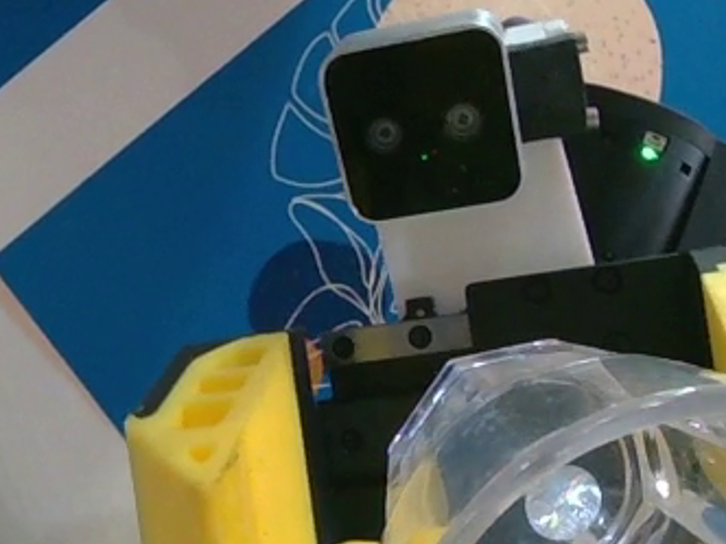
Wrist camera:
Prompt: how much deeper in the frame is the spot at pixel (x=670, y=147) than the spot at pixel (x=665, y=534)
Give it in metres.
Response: about 0.139 m

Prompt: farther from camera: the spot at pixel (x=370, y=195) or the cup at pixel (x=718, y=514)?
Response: the spot at pixel (x=370, y=195)

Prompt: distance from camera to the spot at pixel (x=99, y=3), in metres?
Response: about 0.725 m

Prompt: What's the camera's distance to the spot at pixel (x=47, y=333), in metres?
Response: about 0.697 m

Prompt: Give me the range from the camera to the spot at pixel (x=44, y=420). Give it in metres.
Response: about 0.688 m

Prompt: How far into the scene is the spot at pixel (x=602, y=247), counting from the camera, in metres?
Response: about 0.263 m

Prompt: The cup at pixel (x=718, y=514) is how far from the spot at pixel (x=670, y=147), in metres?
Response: about 0.167 m

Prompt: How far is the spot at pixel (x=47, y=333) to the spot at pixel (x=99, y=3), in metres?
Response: about 0.278 m

